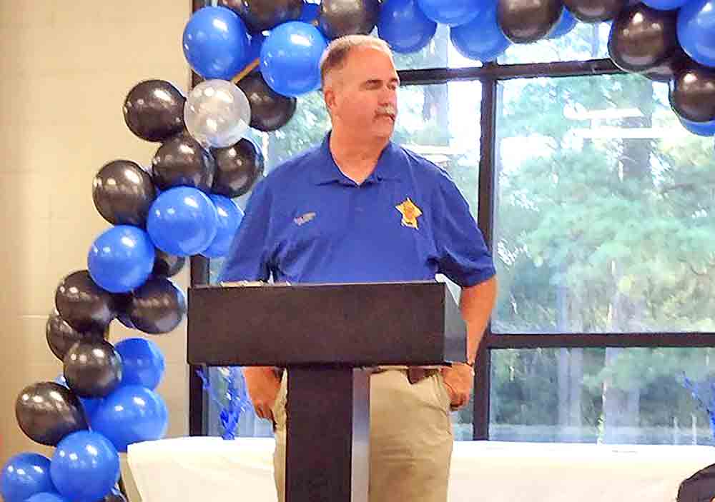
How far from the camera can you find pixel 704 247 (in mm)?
6820

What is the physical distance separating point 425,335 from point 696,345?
4.99m

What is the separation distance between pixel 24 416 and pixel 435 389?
3295mm

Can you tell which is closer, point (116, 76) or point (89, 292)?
point (89, 292)

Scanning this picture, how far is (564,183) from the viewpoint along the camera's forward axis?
7132mm

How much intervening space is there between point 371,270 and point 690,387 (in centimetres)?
378

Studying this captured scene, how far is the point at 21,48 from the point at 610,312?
2.66 metres

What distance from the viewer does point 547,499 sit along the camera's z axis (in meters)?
5.39

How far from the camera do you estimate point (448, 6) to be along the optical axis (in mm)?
5573

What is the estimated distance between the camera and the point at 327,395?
187cm

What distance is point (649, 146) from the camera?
23.1 ft

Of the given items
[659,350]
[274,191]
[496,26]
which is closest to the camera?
[274,191]

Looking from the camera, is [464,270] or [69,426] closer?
[464,270]

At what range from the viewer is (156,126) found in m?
6.17

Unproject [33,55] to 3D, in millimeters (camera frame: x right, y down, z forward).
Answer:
(-1292, -782, 7911)

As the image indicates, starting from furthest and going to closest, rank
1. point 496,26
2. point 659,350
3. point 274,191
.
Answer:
point 659,350 → point 496,26 → point 274,191

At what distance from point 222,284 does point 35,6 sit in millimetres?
6234

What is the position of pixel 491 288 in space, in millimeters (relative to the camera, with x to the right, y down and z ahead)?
(237, 67, 3507)

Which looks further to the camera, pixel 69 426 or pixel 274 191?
pixel 69 426

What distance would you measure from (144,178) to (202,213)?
0.86 feet

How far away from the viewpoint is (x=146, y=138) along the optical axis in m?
6.25

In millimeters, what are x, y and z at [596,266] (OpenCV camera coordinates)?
(847, 56, 7022)

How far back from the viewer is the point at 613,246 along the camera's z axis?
697 cm
